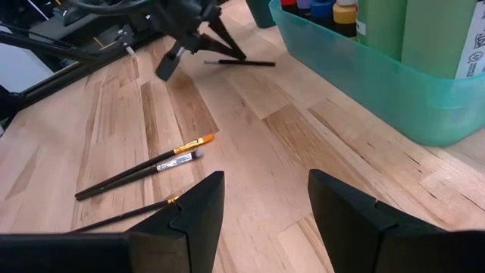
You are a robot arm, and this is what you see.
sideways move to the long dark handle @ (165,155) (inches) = 4 left
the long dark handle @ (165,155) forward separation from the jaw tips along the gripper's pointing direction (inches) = 6
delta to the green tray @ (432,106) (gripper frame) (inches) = 4 right, then 1 up, then 2 forward
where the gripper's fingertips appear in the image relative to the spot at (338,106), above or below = below
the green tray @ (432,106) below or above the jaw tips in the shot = above
